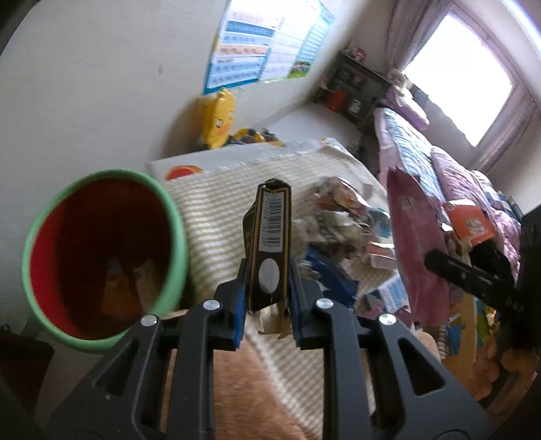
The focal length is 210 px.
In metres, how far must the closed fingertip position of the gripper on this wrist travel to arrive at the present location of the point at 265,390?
0.118

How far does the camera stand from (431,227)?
0.137 metres

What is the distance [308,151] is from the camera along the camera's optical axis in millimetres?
498

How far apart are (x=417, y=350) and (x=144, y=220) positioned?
353 mm

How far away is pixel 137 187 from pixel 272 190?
225 millimetres

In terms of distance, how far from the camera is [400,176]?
0.162 metres

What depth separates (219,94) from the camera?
2.022 ft

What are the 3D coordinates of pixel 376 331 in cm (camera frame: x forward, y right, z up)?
(6.1, 4.0, -4.4)

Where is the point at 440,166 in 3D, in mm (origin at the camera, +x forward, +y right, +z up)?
(872, 975, 263)

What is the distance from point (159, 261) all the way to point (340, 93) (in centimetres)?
251.1

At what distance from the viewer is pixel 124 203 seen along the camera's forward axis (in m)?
0.267

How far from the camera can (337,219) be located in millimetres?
272

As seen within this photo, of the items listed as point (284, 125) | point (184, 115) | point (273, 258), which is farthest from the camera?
point (284, 125)

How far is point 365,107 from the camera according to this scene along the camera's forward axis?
6.848ft

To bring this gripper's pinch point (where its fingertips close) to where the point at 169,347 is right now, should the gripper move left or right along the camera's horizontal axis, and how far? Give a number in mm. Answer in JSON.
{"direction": "left", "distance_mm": 39}

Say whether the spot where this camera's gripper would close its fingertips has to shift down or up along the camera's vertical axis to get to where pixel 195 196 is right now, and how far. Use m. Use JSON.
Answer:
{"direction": "up", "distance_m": 0.058}

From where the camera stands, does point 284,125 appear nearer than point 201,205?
No

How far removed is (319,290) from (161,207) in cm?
22.5

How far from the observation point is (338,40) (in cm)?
142.5

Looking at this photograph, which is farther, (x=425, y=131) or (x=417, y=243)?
(x=425, y=131)

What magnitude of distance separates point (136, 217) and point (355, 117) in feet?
8.425

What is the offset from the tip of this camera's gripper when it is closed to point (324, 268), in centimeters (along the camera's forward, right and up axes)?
(12.1, 6.9, -3.6)

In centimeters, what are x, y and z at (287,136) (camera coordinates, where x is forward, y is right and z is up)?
(144.0, 13.0, 55.4)

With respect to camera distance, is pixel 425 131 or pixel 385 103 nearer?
pixel 385 103

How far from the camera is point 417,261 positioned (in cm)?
14.0

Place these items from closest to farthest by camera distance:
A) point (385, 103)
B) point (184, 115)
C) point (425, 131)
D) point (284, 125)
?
1. point (184, 115)
2. point (284, 125)
3. point (385, 103)
4. point (425, 131)

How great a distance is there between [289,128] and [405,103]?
1.388 meters
